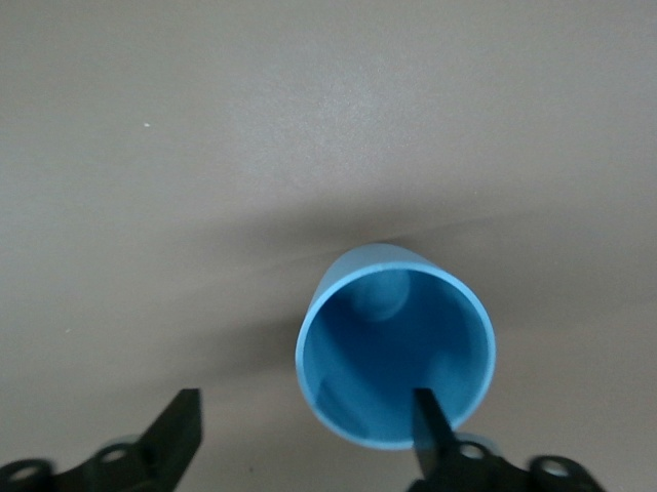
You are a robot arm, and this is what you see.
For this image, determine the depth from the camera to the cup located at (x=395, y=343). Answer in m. 0.237
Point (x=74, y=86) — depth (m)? 0.232
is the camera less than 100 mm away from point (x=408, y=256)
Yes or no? no
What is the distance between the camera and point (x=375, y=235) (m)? 0.252
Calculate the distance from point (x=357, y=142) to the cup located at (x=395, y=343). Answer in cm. 12.2
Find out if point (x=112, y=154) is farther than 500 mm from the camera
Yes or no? no
